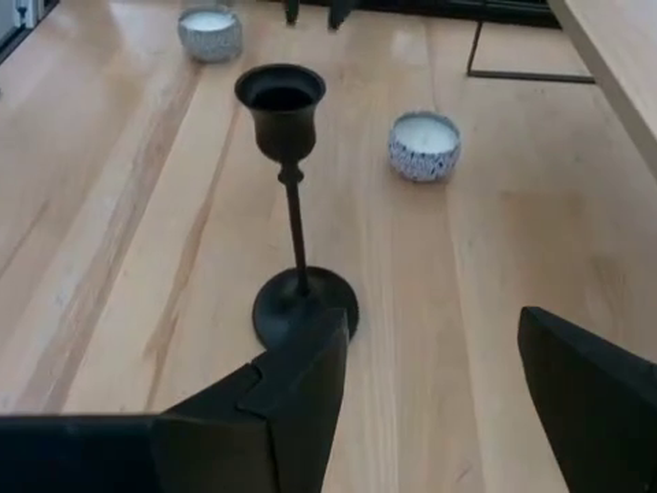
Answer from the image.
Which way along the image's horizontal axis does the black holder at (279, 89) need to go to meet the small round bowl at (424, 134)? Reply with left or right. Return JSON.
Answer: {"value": "right"}
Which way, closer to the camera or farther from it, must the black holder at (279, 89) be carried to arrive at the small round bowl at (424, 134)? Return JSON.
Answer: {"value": "farther"}
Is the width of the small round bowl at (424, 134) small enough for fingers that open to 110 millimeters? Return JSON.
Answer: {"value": true}
